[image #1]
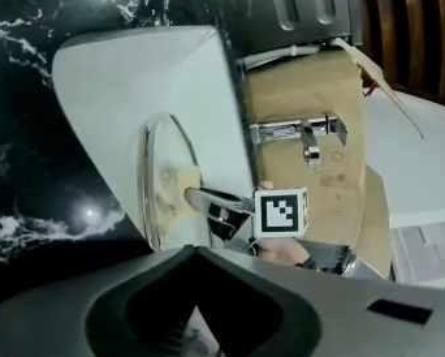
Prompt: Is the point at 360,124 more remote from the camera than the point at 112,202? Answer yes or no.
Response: Yes

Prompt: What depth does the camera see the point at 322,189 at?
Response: ~50.7 cm

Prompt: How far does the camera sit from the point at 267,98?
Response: ~43.7 cm

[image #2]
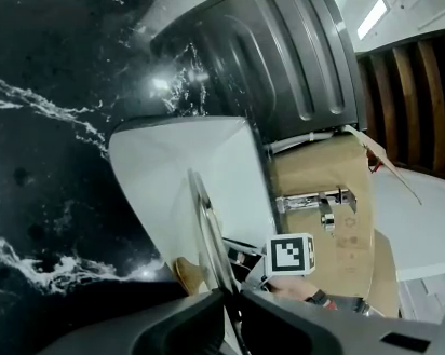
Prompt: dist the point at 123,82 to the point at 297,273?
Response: ~28.1 cm

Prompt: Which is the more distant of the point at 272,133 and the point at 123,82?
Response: The point at 272,133

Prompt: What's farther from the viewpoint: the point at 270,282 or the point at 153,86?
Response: The point at 270,282

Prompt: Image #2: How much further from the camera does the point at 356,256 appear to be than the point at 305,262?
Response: ~16.0 cm

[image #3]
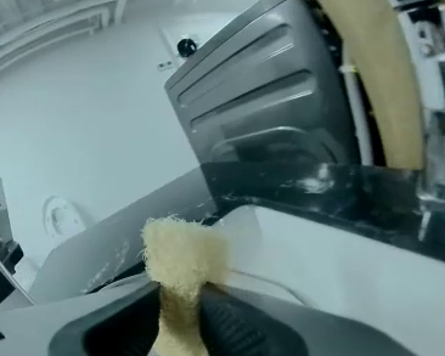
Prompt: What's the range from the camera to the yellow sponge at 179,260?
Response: ~9.2 cm

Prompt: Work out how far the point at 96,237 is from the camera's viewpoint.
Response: ~29.8 cm

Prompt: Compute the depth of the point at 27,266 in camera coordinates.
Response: ~122.8 cm

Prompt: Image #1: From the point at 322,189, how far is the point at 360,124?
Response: ~19.3 cm

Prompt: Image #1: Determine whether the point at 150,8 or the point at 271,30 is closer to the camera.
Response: The point at 150,8

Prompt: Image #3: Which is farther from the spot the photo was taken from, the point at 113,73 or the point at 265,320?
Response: The point at 113,73

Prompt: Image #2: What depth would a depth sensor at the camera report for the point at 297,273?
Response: ~20.1 cm

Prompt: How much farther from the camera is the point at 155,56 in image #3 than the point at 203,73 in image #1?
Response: 165.3 cm

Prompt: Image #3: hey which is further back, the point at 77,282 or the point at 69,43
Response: The point at 69,43

